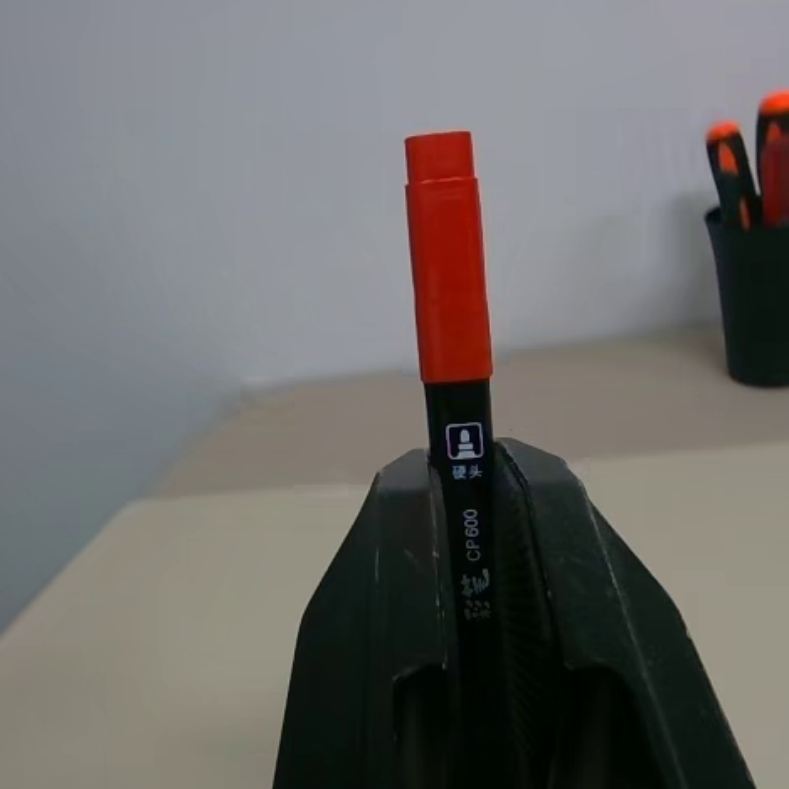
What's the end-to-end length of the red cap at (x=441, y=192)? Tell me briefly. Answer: It's 3.5 centimetres long.
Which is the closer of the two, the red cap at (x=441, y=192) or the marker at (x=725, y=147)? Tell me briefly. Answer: The red cap is nearer the lens.
